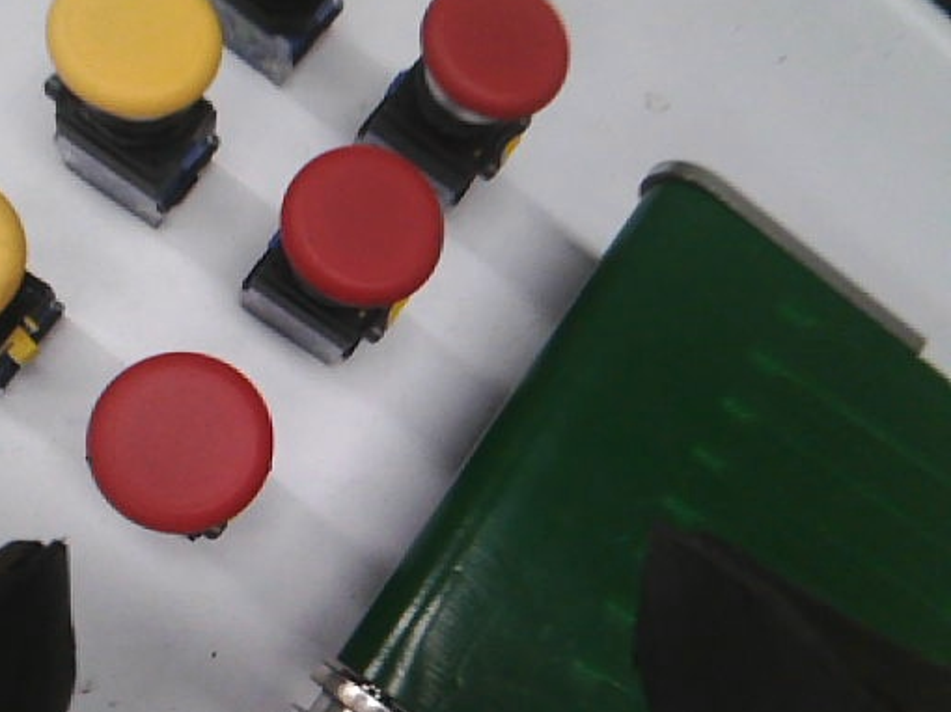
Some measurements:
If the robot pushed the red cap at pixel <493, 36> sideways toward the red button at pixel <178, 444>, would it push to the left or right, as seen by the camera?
left
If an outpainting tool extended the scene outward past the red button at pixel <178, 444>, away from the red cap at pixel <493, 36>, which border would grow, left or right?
left
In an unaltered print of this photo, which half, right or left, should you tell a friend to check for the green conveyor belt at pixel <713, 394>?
right
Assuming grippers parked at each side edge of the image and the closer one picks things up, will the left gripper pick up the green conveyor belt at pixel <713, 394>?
no
